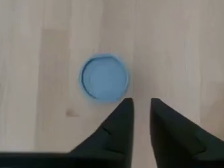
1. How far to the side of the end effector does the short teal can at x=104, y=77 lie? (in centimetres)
2.9 to the left
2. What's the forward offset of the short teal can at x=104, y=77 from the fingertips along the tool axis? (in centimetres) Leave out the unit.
17.5
